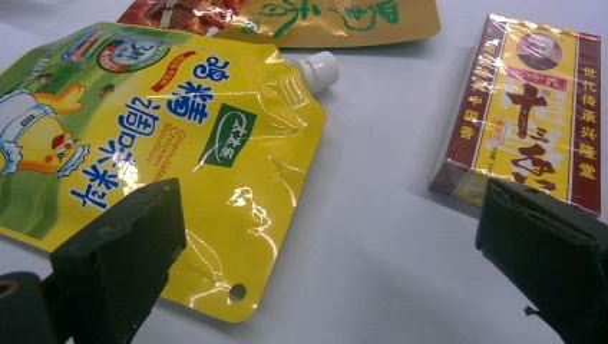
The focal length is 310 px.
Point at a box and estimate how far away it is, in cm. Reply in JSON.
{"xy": [522, 138], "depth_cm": 14.1}
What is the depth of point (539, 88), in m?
0.155
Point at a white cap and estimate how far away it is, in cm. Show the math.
Location: (320, 70)
Endpoints: (311, 56), (327, 87)
Size in the image = √((327 - 311)² + (87 - 56)²) = 35 px
True size ≈ 1.9 cm
Depth = focal length · true size / size in the image = 310 · 1.9 / 35 = 16.8 cm
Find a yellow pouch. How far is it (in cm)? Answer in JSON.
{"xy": [139, 105], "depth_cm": 16.0}
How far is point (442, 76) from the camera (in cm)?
19.5
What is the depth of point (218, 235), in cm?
13.4
